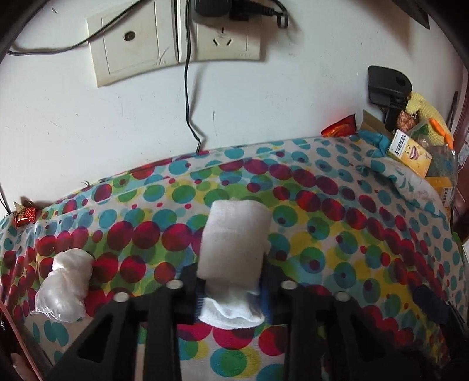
**Is the white towel at (235, 242) more than 2 centimeters in width? Yes or no?**
Yes.

**how far away is the white towel at (235, 242) from the polka-dot cloth at (355, 225)**
13.9 centimeters.

**Depth to the white towel at (235, 242), please.**
9.6 centimeters.

